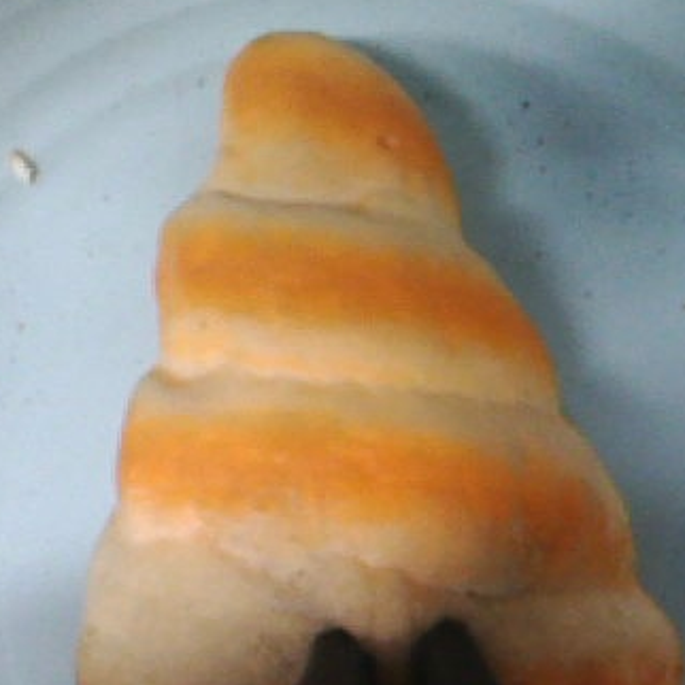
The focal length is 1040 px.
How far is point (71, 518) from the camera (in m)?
0.16
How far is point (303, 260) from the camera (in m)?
0.13
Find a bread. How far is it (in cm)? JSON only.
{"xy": [347, 454], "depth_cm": 11.6}
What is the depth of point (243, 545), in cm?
11.6
